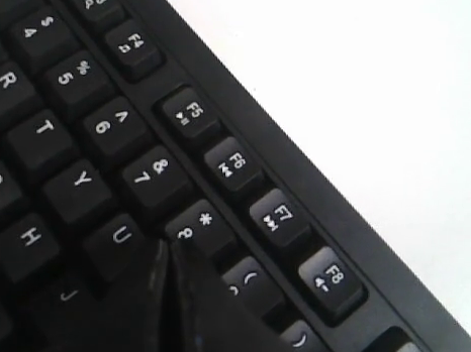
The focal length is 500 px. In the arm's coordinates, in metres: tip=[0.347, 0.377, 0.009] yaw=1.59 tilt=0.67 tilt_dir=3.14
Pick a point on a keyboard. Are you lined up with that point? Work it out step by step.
Keyboard: at (37, 119)
Going straight down, the gripper lands at: (167, 302)
Offset right in the picture ≈ -0.037 m
Offset up in the picture ≈ 0.049 m
Picture right, in the arm's axes = (cos(yaw), sin(yaw)) = (cos(1.59), sin(1.59)) = (-0.019, 1.000)
Picture up, in the arm's axes = (-sin(yaw), cos(yaw)) = (-1.000, -0.019)
Move = offset right × picture right + offset up × picture up = -0.037 × (-0.019, 1.000) + 0.049 × (-1.000, -0.019) = (-0.048, -0.038) m
Target = tip + move = (0.347, 0.377) + (-0.048, -0.038) = (0.299, 0.339) m
Length of the move = √((-0.048)² + (-0.038)²) = 0.061 m
Lined up (within 0.02 m)? 0.061 ≥ 0.02, so no
